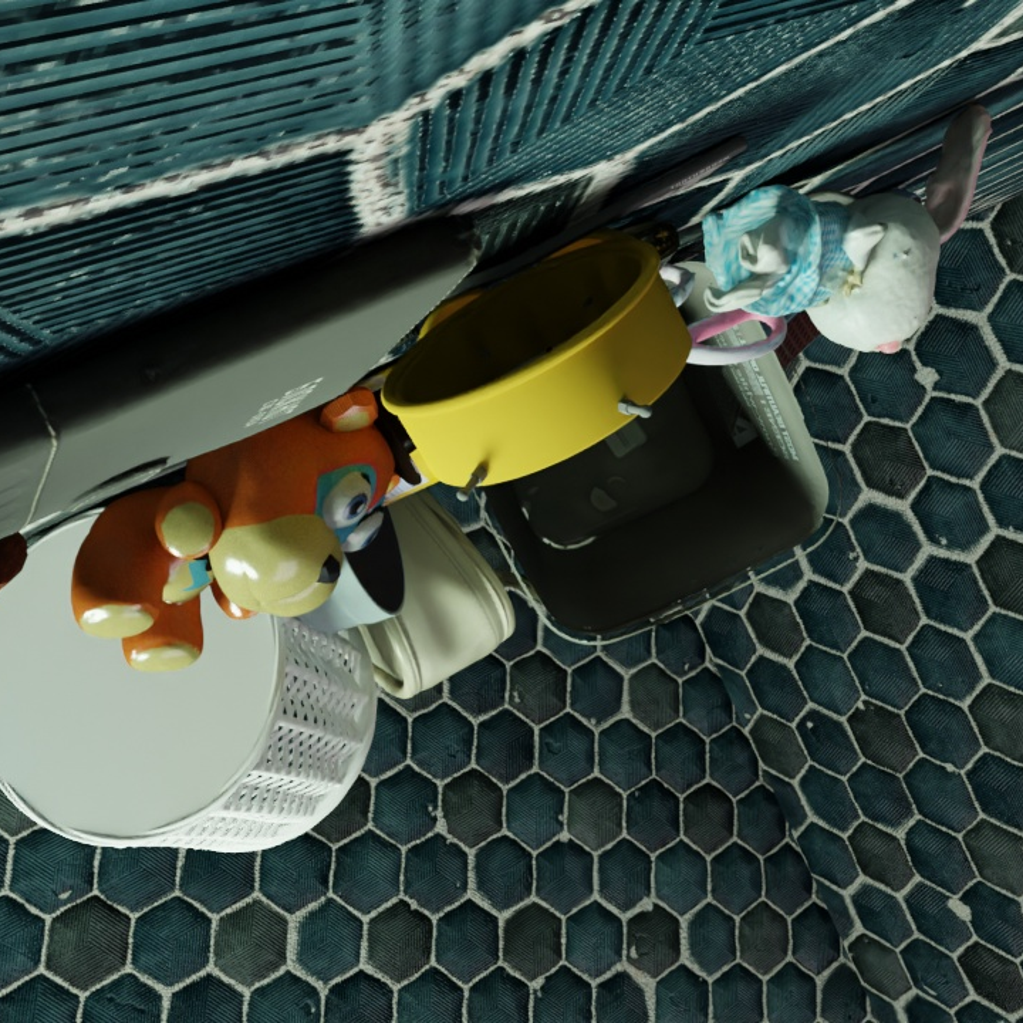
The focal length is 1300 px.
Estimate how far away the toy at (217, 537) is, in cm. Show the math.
Edge pixels: (73, 617), (399, 475)
Physical size parallel to the image plane ≈ 15.8 cm
Size in the image = sqrt((399 - 73)^2 + (617 - 475)^2) = 356 px
Distance from the camera = focal length * physical size / size in the image = 1300 * 15.8 / 356 = 57.7 cm
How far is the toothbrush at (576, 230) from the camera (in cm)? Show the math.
Edge pixels: (446, 300), (746, 146)
Physical size parallel to the image plane ≈ 12.8 cm
Size in the image = sqrt((746 - 446)^2 + (300 - 146)^2) = 337 px
Distance from the camera = focal length * physical size / size in the image = 1300 * 12.8 / 337 = 49.4 cm
